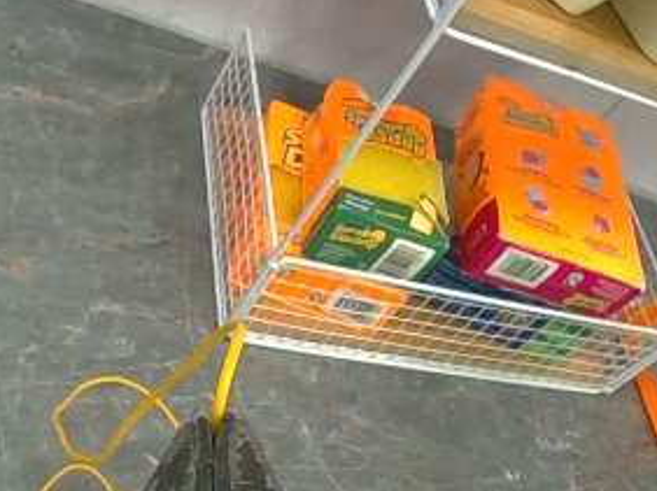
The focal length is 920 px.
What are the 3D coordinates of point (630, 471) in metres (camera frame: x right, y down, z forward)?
(0.206, 0.156, 0.639)

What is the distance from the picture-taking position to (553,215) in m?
0.571

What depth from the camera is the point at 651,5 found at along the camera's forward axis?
1.394 feet

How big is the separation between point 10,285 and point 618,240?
366 mm

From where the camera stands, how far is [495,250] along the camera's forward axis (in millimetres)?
545

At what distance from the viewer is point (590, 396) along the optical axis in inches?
26.33

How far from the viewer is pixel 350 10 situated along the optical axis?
741 millimetres

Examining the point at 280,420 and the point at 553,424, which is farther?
the point at 553,424

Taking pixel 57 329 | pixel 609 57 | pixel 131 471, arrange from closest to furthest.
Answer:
1. pixel 609 57
2. pixel 131 471
3. pixel 57 329

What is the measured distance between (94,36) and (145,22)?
52 millimetres

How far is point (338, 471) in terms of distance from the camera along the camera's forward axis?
52.3 cm

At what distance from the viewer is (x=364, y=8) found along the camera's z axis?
2.429 ft

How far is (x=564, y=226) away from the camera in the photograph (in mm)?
570

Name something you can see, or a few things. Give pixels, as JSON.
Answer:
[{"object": "yellow cable", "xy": [229, 373]}]

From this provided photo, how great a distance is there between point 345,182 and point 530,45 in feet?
0.490

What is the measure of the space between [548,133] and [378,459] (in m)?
0.243

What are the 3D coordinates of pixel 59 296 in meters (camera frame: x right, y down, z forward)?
(-0.154, 0.029, 0.509)

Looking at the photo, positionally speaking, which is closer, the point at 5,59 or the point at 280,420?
the point at 280,420
